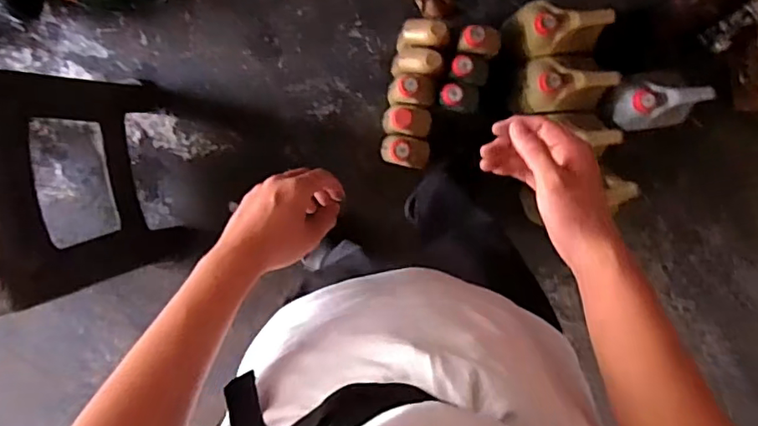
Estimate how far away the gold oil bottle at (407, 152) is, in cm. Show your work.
Edges: (380, 145), (429, 158)
Actual span ≈ 11.5 cm
Span in the image = √((429 - 380)² + (158 - 145)²) = 51 px
Focal length ≈ 550 px
Distance = focal length · actual span / span in the image = 550 · 11.5 / 51 = 124.0 cm
